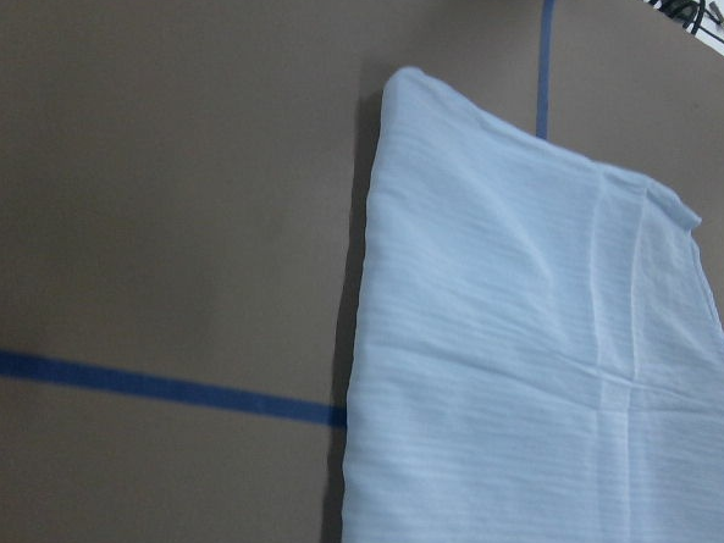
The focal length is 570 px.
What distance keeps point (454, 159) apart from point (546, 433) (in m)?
0.173

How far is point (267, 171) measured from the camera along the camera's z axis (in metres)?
0.287

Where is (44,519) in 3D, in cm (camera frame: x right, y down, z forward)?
(-11.8, 9.2, 21.0)

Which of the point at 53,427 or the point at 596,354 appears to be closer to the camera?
the point at 53,427

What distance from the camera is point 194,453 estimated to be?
9.45 inches

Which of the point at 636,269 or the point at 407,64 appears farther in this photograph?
the point at 636,269

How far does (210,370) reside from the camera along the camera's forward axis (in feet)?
0.823

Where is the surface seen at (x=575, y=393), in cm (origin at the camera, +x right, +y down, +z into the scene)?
(13.3, 7.6, 35.1)

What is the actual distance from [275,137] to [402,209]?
0.077m

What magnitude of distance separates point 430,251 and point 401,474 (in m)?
0.118

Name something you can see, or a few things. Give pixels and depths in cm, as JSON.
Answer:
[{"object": "shirt", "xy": [529, 384], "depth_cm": 33.6}]

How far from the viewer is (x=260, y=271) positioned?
0.273 m

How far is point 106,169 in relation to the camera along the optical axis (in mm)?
250

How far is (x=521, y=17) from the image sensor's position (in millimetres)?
410

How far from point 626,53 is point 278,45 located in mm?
310

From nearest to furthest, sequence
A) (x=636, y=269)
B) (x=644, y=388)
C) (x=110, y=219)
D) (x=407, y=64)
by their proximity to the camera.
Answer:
(x=110, y=219)
(x=407, y=64)
(x=644, y=388)
(x=636, y=269)

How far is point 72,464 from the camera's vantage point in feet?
0.714

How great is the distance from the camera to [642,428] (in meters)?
0.371
